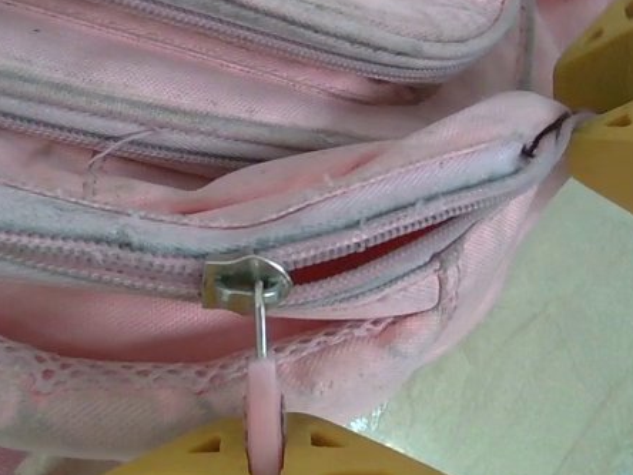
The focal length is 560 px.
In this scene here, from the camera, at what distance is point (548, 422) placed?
0.219 meters

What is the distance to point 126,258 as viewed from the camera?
9.0 centimetres

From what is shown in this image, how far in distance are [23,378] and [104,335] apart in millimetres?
17

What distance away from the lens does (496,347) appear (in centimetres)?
21.7

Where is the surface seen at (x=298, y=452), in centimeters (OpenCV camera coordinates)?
(-0.3, 3.0, 7.7)

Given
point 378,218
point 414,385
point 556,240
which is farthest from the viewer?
point 556,240

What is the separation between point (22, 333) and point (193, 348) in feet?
0.107

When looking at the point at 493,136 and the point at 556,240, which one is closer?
the point at 493,136

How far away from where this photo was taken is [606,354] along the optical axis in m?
0.244

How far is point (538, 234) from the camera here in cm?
24.4

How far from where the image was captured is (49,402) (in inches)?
3.67

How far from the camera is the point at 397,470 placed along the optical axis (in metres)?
0.073

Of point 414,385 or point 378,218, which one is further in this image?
point 414,385

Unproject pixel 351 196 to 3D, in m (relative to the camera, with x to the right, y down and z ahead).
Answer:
(0.006, -0.007, 0.098)

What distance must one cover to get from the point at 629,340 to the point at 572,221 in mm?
56

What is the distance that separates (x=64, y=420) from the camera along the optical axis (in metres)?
0.094

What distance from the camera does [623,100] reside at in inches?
5.16

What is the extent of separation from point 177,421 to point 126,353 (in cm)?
1.8

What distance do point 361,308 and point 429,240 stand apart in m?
0.018

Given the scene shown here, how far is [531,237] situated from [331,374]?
6.38 inches

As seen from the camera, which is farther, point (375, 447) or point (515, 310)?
point (515, 310)

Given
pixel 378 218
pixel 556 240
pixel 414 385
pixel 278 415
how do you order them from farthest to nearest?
pixel 556 240 > pixel 414 385 > pixel 378 218 > pixel 278 415

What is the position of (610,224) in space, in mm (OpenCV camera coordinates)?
(133, -6, 268)
